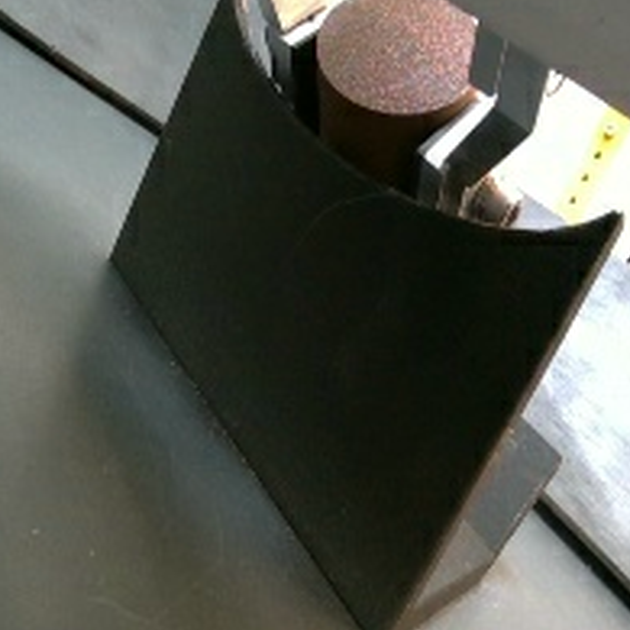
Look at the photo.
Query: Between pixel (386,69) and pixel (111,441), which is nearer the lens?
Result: Pixel (111,441).
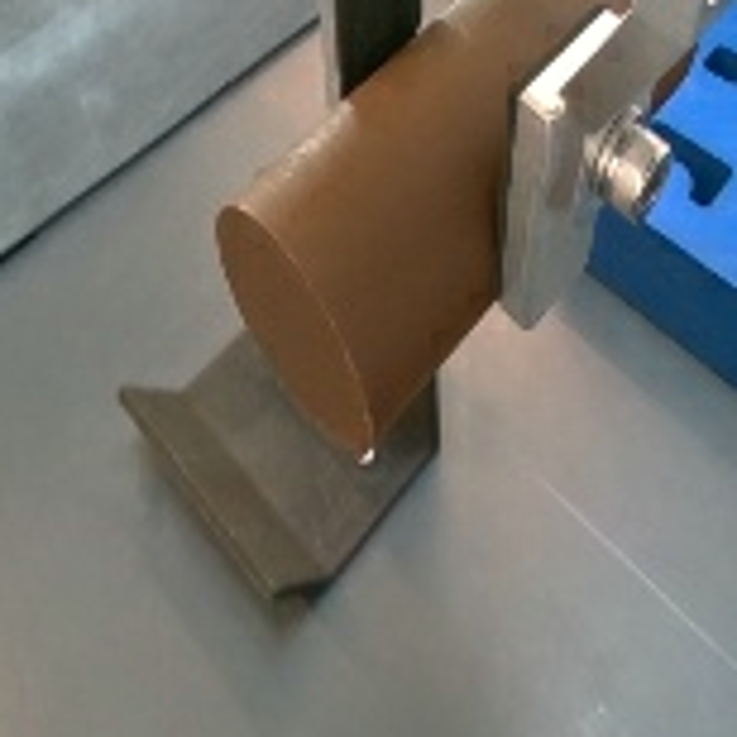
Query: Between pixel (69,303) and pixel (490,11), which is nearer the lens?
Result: Pixel (490,11).
